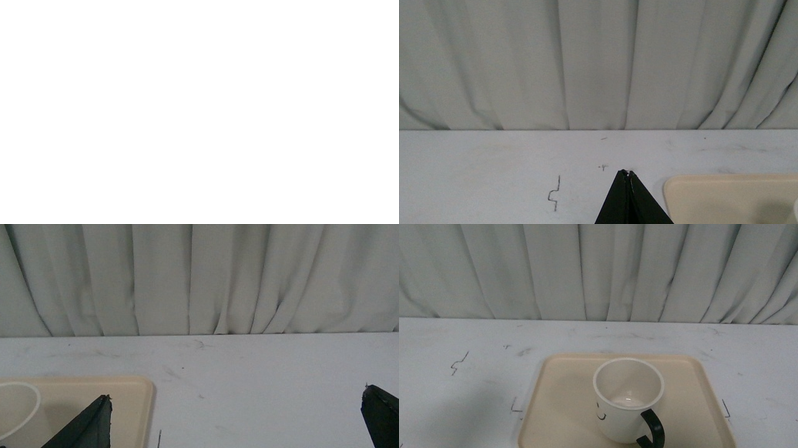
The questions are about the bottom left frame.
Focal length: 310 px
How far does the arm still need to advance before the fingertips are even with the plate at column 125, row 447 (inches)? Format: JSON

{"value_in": 7.5}

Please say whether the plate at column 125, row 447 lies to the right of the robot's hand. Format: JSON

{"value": false}

